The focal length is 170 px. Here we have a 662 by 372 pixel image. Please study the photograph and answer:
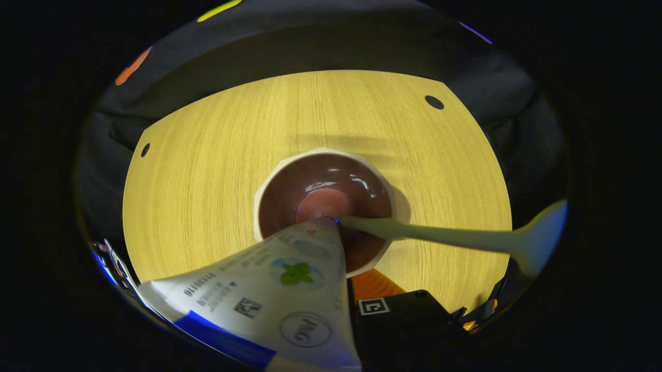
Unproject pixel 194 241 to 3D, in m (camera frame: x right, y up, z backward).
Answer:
(-0.317, -0.136, -0.272)

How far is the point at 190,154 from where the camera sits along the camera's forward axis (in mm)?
310

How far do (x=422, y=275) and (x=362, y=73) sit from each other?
592 millimetres

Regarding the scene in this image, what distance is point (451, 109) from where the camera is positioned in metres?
0.33

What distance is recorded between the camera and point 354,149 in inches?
12.34

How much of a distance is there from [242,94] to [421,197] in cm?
54.0

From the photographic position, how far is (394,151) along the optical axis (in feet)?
1.01

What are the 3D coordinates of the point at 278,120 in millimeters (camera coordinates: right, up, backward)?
(-113, 176, -324)

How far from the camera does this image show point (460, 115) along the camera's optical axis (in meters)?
0.33

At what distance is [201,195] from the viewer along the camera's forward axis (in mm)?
293

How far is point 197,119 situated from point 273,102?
0.26m

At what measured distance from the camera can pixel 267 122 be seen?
323mm

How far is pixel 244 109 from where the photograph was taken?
1.087 ft

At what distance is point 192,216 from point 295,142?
1.012 ft

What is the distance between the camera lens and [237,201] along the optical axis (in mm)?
292

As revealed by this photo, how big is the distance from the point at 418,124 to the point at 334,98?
209 mm

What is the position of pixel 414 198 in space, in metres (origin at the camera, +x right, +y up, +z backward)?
(0.165, -0.017, -0.291)

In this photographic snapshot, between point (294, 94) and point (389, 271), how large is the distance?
1.599ft
